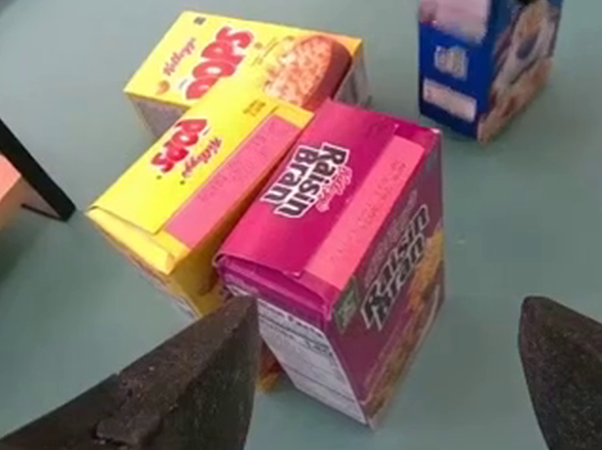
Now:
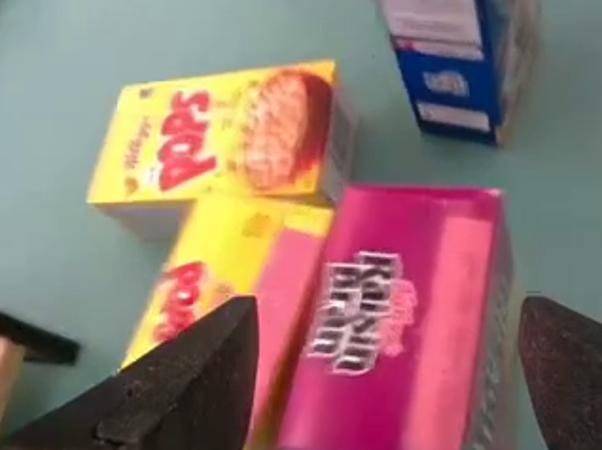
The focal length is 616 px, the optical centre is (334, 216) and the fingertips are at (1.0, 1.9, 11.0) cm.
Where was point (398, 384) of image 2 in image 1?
[318, 230]
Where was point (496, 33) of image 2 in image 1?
[501, 26]
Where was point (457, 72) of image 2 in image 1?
[462, 52]
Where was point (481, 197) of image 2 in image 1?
[425, 129]
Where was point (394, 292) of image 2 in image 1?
[337, 172]
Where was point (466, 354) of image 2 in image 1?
[373, 225]
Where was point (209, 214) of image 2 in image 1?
[221, 92]
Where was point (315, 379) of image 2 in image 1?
[261, 214]
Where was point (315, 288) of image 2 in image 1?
[282, 158]
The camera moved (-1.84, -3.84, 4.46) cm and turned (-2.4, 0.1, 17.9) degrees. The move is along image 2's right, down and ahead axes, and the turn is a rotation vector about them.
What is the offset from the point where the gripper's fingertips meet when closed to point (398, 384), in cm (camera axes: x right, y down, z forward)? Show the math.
Same point in image 1: (318, 230)
Lens distortion: small
Corrected for the turn = (318, 230) rotated by (2.4, -0.1, -17.9) degrees = (318, 209)
Disparity in y = 209 - 384 = -175 px
Pixels from centre = 209 - 216 = -7 px
Depth = (focal length × move down - pixels from centre × move ahead) / disparity = (616 × (-3.84) - (-7) × 4.46) / (-175) = (-2365.44 - (-31.22)) / (-175) = -2334.22 / (-175) = 13.3 cm
Right of the camera = (x - centre x) × depth / focal length = (398 - 334) × 13.3 / 616 = 1.4 cm
Down from the camera = (y - centre y) × depth / focal length = (384 - 216) × 13.3 / 616 = 3.6 cm
From the fingertips = (right, down, depth) - fingertips = (1.4, 3.6, 13.3) - (1.0, 1.9, 11.0) = (0.4, 1.7, 2.3) cm
Would closing now pinch that exact spot? no
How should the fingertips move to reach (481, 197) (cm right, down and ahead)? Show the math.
Same point in image 1: (425, 129)
Lens distortion: small
Corrected for the turn = (425, 129) rotated by (2.4, -0.1, -17.9) degrees = (389, 79)
Disparity in y = 79 - 197 = -118 px
Pixels from centre = 79 - 216 = -137 px
Depth = (focal length × move down - pixels from centre × move ahead) / disparity = (616 × (-3.84) - (-137) × 4.46) / (-118) = (-2365.44 - (-611.02)) / (-118) = -1754.42 / (-118) = 14.9 cm
Right of the camera = (x - centre x) × depth / focal length = (481 - 334) × 14.9 / 616 = 3.6 cm
Down from the camera = (y - centre y) × depth / focal length = (197 - 216) × 14.9 / 616 = -0.5 cm
From the fingertips = (right, down, depth) - fingertips = (3.6, -0.5, 14.9) - (1.0, 1.9, 11.0) = (2.6, -2.4, 3.9) cm
Would closing now pinch that exact spot? no
